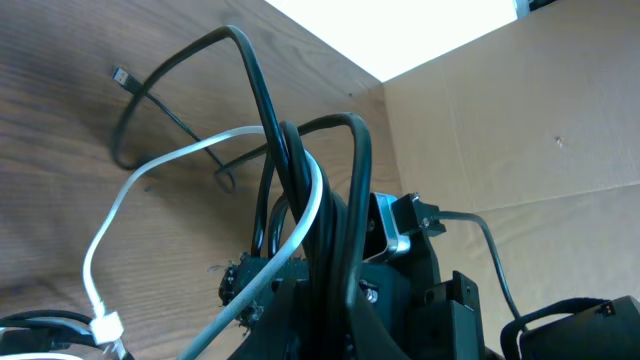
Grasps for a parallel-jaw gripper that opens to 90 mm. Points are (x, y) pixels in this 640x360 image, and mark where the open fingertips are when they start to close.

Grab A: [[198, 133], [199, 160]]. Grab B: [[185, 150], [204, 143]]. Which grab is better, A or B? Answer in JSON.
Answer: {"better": "A", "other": "too_narrow"}

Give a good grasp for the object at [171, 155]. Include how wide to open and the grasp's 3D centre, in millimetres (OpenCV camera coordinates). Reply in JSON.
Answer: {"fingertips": [[189, 135], [200, 158]], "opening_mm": 30, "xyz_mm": [-152, -40, 387]}

